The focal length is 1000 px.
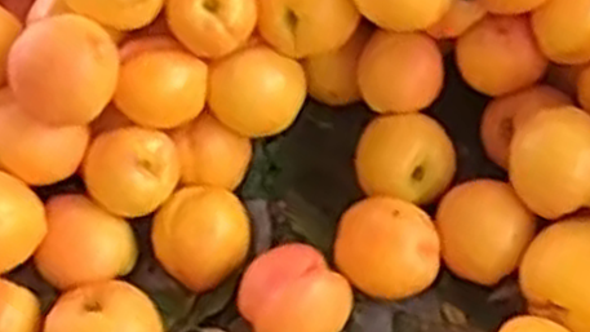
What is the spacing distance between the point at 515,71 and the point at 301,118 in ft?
0.490

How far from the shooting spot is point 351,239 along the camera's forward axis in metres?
0.612

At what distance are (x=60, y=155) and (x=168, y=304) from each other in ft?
0.390

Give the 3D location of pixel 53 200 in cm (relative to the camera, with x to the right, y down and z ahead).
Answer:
(-15.0, 2.2, 63.5)

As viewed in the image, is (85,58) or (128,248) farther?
(128,248)

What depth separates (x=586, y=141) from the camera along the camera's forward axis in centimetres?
58.3

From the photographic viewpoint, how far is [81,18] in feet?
1.880

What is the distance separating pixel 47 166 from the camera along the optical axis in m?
0.618

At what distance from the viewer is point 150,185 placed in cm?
62.7

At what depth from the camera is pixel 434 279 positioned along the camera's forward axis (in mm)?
616

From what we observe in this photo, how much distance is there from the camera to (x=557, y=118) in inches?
23.11

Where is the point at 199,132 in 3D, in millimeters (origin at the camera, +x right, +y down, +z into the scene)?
(-62, -22, 657)

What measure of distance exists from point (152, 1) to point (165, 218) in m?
0.133

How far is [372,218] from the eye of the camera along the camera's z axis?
0.608 m

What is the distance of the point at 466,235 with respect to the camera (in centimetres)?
61.4

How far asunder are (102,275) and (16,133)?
3.99 inches

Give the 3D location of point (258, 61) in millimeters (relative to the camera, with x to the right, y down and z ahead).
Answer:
(-22, -65, 628)

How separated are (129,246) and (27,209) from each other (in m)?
0.067

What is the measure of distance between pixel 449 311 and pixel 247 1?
22.9 cm
